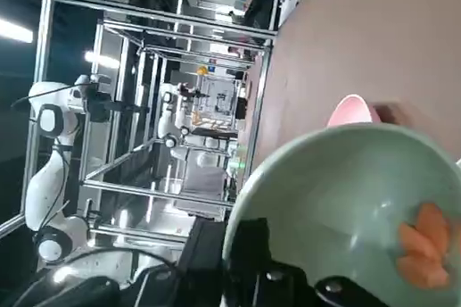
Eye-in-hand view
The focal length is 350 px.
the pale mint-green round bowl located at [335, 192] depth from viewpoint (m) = 0.18
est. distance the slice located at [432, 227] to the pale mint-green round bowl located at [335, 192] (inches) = 2
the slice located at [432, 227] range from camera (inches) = 6
